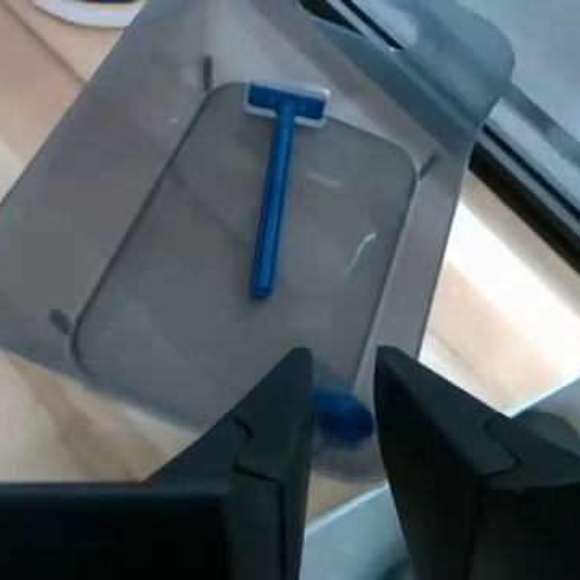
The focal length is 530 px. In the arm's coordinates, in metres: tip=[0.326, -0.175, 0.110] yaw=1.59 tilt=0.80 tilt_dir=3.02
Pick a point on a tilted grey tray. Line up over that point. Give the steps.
Tilted grey tray: pixel (227, 242)
Where the gripper would land: (289, 450)
Error right in the image ~ -0.030 m
Error up in the image ~ 0.093 m
Image right, in the arm's axes = (cos(yaw), sin(yaw)) = (cos(1.59), sin(1.59)) = (-0.019, 1.000)
Image up, in the arm's axes = (-sin(yaw), cos(yaw)) = (-1.000, -0.019)
Move = error right * image right + error up * image up = -0.030 * (-0.019, 1.000) + 0.093 * (-1.000, -0.019) = (-0.092, -0.032) m
New position = tip + move = (0.326, -0.175) + (-0.092, -0.032) = (0.234, -0.207) m
Length of the move = sqrt((-0.092)**2 + (-0.032)**2) = 0.097 m
Lined up to begin with (within 0.02 m)? 0.097 >= 0.02, so no
